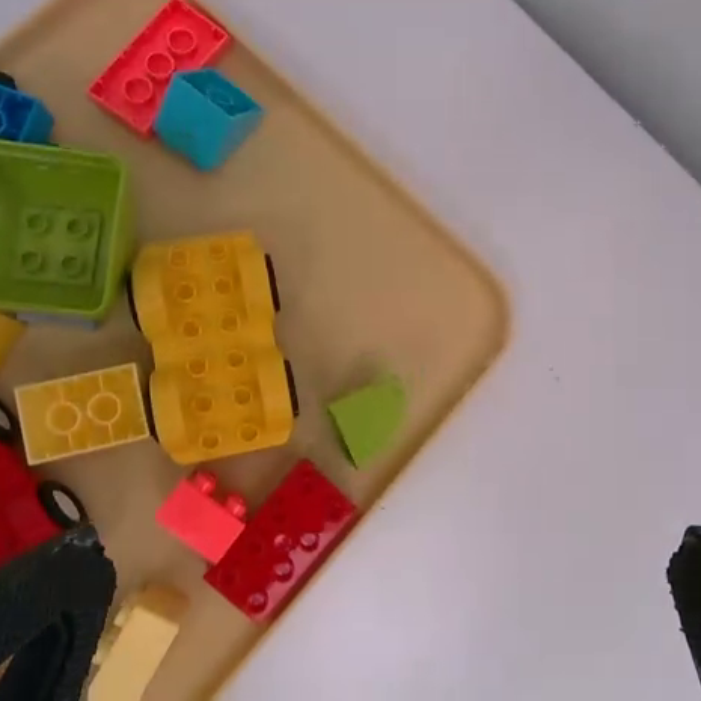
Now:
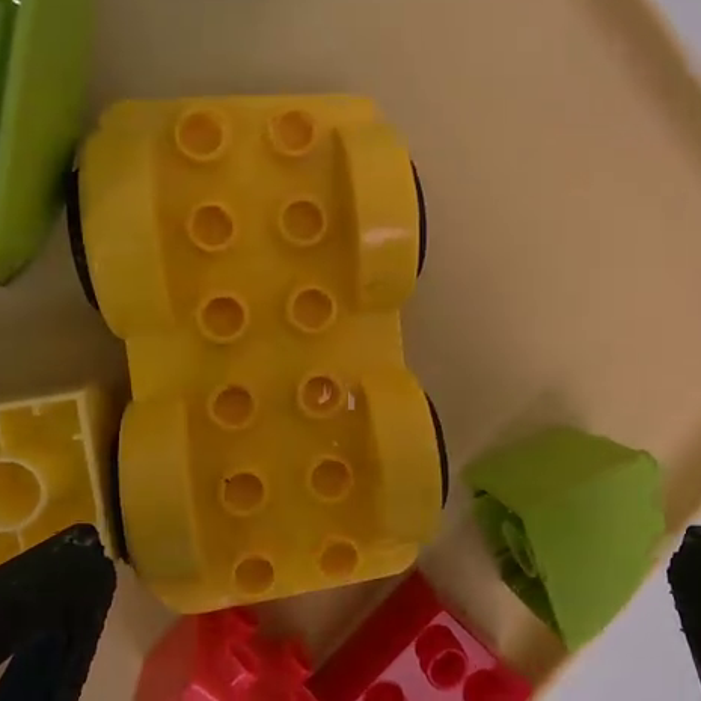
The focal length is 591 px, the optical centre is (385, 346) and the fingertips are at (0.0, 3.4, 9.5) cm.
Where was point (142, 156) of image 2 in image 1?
[155, 266]
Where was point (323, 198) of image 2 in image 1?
[230, 277]
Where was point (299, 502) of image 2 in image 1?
[228, 408]
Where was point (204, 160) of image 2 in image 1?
[179, 266]
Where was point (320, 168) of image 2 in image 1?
[227, 265]
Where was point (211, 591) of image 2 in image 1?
[192, 451]
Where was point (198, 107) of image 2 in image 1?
[176, 245]
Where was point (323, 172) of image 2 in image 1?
[229, 267]
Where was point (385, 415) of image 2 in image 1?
[263, 367]
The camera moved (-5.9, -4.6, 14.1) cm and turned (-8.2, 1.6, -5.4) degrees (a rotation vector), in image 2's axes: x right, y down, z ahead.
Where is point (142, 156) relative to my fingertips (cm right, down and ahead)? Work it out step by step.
Same point in image 1: (155, 266)
Lens distortion: small
Without the rotation = (155, 266) rotated by (8.2, -1.6, 5.4) degrees = (141, 153)
Parallax in y = 153 − 156 = -3 px, too small to triangulate
Depth ≈ 10.0 cm
Right of the camera = (x − centre x) × depth / focal length = (142 − 385) × 10.0 / 591 = -4.1 cm
Down from the camera = (y − centre y) × depth / focal length = (156 − 346) × 10.0 / 591 = -3.2 cm
From the fingertips = (right, down, depth) − fingertips = (-4.1, -3.2, 10.0) − (0.0, 3.4, 9.5) = (-4.1, -6.6, 0.5) cm
Would closing now pinch that exact spot? no
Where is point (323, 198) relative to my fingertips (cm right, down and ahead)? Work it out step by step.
Same point in image 1: (230, 277)
Lens distortion: small
Without the rotation = (230, 277) rotated by (8.2, -1.6, 5.4) degrees = (219, 173)
Parallax in x = 219 − 323 = -104 px
Pixels from centre = 219 − 385 = -166 px
Depth = (focal length × move right − pixels from centre × move ahead) / parallax = (591 × (-5.9) − (-166) × 14.1) / (-104) = (-3486.9 − (-2340.6)) / (-104) = -1146.3 / (-104) = 11.0 cm
Right of the camera = (x − centre x) × depth / focal length = (323 − 385) × 11.0 / 591 = -1.2 cm
Down from the camera = (y − centre y) × depth / focal length = (198 − 346) × 11.0 / 591 = -2.8 cm
From the fingertips = (right, down, depth) − fingertips = (-1.2, -2.8, 11.0) − (0.0, 3.4, 9.5) = (-1.2, -6.2, 1.5) cm
Would closing now pinch that exact spot? no
